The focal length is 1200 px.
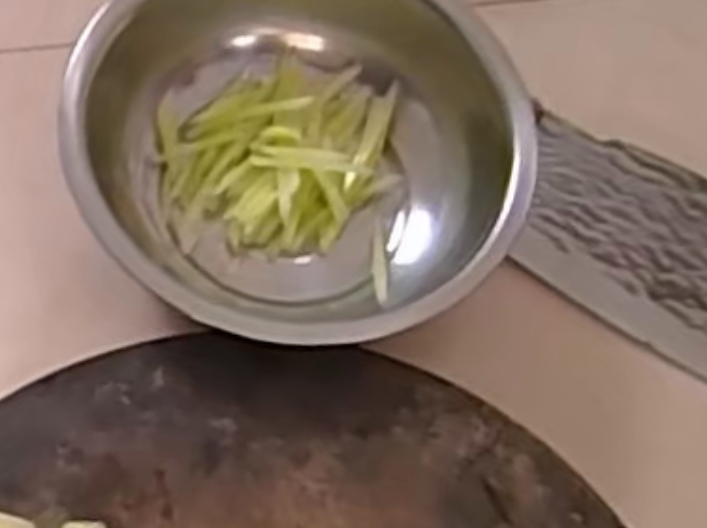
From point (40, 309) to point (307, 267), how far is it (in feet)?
0.40

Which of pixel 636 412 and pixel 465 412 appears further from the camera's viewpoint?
pixel 636 412

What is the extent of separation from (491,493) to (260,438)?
0.298 feet

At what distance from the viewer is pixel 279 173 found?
549 mm

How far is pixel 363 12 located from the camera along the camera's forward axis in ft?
1.84

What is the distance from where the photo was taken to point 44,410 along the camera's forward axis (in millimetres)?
462

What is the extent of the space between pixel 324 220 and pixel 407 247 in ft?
0.18

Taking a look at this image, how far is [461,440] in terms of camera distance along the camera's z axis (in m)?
0.48

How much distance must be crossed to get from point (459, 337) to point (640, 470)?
95 mm

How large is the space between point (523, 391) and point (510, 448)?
2.57 inches

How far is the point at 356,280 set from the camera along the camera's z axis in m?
0.55

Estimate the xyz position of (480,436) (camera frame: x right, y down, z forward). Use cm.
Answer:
(4.9, 6.7, 48.5)

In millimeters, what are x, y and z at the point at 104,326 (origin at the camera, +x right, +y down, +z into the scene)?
(-109, 27, 521)

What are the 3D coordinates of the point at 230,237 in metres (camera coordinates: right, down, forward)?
(-0.057, -0.012, 0.550)

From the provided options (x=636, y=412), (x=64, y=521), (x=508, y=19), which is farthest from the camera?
(x=508, y=19)

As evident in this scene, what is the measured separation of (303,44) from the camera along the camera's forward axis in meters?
0.57

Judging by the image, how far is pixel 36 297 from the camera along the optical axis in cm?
52.4

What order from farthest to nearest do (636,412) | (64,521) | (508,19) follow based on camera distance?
(508,19) > (636,412) > (64,521)

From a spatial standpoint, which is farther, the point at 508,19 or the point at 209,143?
the point at 508,19

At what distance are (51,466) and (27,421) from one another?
0.02 m

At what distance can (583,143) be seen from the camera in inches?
23.24

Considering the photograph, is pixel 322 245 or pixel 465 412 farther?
pixel 322 245

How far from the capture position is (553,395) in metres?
0.55
